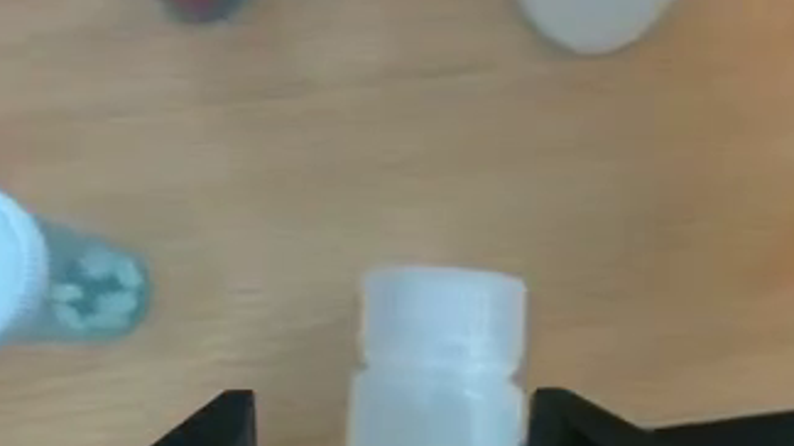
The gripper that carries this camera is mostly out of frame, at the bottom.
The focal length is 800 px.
Seen from the wrist camera, the white bottle at pixel x=432, y=437 is offset from the fingertips by 0.007m to the right.
To line the gripper up with the white bottle at pixel x=432, y=437 in its own frame, it must move 0.015m down.
Looking down the gripper's axis, the fingertips are behind the white bottle at pixel x=432, y=437 by 0.025m.
